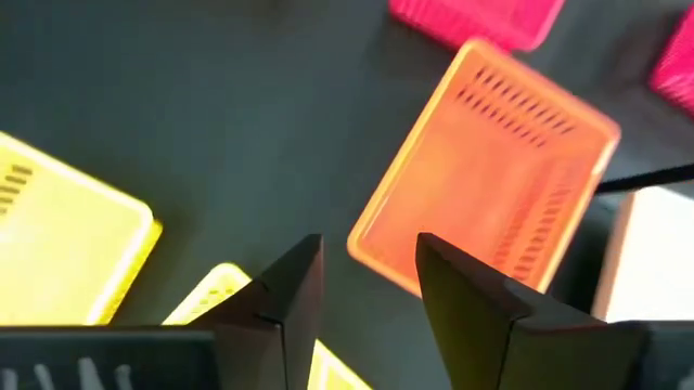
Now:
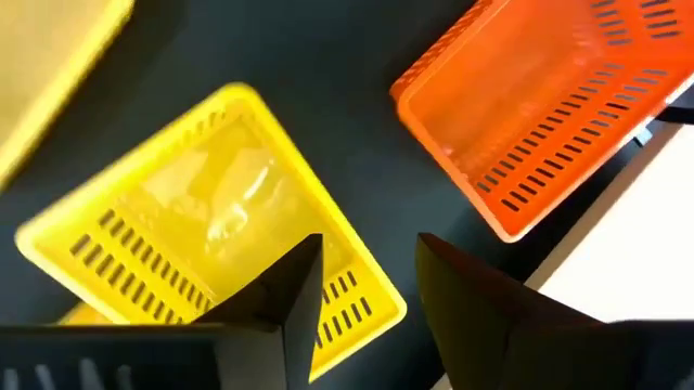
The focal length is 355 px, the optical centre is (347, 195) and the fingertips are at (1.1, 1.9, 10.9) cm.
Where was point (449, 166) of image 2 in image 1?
[408, 283]
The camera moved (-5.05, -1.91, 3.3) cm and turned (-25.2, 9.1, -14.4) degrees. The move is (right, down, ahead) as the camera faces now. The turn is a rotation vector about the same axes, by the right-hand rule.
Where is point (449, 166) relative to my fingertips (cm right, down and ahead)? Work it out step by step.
Same point in image 1: (408, 283)
Lens distortion: small
With the camera's turn undone = (408, 283) rotated by (25.2, -9.1, 14.4) degrees = (347, 130)
Disparity in x = 347 - 449 = -102 px
Pixels from centre = 347 - 347 = 0 px
Depth = (focal length × move right - pixels from centre × move ahead) / disparity = (355 × (-5.05) - 0 × 3.3) / (-102) = (-1792.75 - 0) / (-102) = -1792.75 / (-102) = 17.6 cm
Right of the camera = (x - centre x) × depth / focal length = (449 - 347) × 17.6 / 355 = 5.1 cm
Down from the camera = (y - centre y) × depth / focal length = (166 - 195) × 17.6 / 355 = -1.4 cm
Offset = (right, down, depth) - fingertips = (5.1, -1.4, 17.6) - (1.1, 1.9, 10.9) = (4.0, -3.3, 6.7) cm
Is that point where the fingertips would close? no
